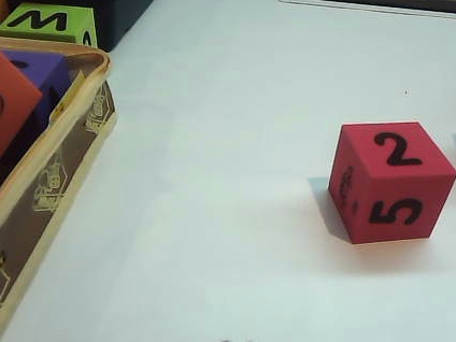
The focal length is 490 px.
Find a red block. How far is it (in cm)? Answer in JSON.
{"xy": [393, 179], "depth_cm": 25.4}
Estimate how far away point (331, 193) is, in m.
0.311
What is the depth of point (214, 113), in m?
0.373
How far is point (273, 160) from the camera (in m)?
0.335
